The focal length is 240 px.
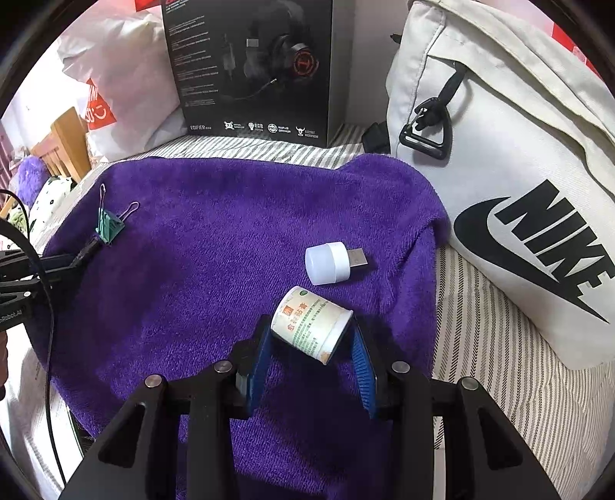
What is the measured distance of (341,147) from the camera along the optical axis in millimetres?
243

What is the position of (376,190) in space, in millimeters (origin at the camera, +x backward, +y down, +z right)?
(-144, -46, 42)

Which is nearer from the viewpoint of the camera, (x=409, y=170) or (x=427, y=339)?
(x=427, y=339)

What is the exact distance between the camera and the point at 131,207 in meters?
0.18

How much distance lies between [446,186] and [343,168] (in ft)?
0.24

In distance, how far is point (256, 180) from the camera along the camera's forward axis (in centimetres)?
16.5

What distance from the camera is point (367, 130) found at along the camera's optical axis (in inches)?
9.69

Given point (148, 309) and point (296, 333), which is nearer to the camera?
point (296, 333)

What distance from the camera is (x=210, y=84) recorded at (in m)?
0.20

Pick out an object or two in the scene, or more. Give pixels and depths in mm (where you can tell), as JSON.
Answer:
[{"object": "white Nike bag", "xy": [519, 173]}, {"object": "printed label", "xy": [311, 325], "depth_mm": 100}, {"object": "white USB night light", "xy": [333, 262], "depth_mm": 126}, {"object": "towel", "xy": [192, 269], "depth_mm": 147}]

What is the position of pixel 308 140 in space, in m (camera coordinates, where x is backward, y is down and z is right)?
(-0.239, -0.135, -0.004)

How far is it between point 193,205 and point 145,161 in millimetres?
85

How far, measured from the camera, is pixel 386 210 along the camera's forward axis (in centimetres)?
14.2

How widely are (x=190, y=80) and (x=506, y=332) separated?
1.334 ft

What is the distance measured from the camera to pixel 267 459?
85 mm

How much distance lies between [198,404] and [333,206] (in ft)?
0.45

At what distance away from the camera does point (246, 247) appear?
0.16 meters

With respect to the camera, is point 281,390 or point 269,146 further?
point 269,146
